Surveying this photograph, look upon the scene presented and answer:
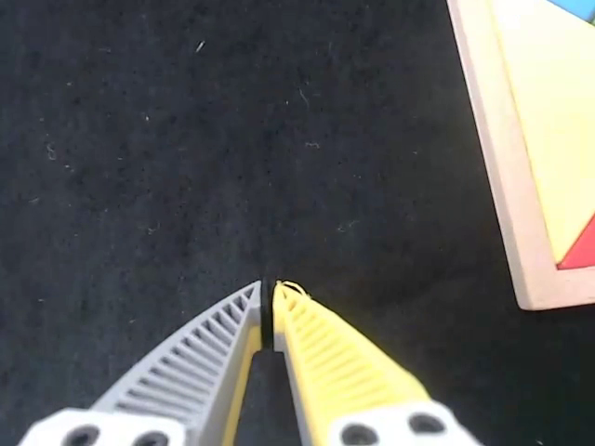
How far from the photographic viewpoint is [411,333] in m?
0.13

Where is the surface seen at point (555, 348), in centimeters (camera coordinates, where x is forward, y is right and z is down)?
(12.7, 8.0, 3.9)

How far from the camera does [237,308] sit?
11.2cm

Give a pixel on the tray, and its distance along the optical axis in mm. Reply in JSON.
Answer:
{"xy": [497, 177], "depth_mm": 130}

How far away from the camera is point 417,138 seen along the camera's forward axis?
13.7cm

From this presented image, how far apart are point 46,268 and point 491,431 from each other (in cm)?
15.1

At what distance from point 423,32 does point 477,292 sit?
0.09m

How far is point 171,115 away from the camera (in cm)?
14.6

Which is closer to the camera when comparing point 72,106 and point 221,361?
point 221,361

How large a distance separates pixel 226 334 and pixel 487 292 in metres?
0.08

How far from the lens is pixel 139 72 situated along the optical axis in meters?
0.15

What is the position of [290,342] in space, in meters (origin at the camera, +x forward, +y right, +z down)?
(0.103, 0.001, 0.030)

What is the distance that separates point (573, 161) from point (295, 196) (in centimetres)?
8.5

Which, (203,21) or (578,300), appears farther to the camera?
(203,21)

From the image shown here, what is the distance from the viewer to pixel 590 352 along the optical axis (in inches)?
4.96

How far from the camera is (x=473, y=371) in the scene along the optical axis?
129mm

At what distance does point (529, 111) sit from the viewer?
131 millimetres

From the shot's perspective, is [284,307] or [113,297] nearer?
[284,307]
